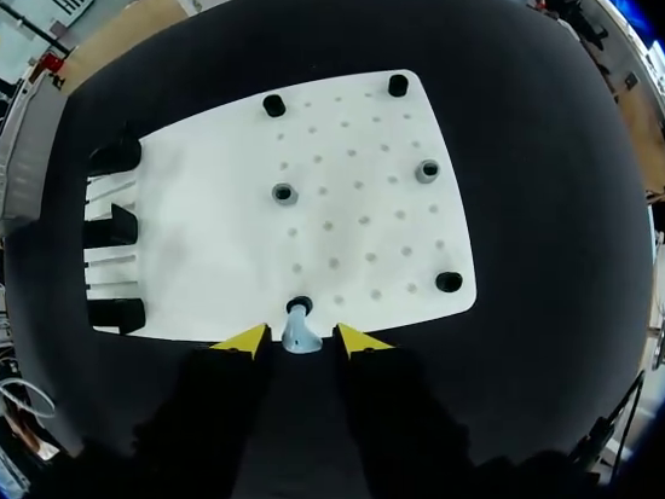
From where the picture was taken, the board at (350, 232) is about 13.6 cm away.
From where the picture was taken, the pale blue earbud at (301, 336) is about 10.3 cm away.
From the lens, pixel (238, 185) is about 14.2 cm away.
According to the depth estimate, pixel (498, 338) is 13.1 cm from the camera.
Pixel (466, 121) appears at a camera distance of 14.0 cm.
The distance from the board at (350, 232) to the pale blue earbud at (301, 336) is 6.1 cm.
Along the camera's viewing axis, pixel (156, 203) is 14.6 cm out.
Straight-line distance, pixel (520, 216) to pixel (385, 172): 9.8 cm.
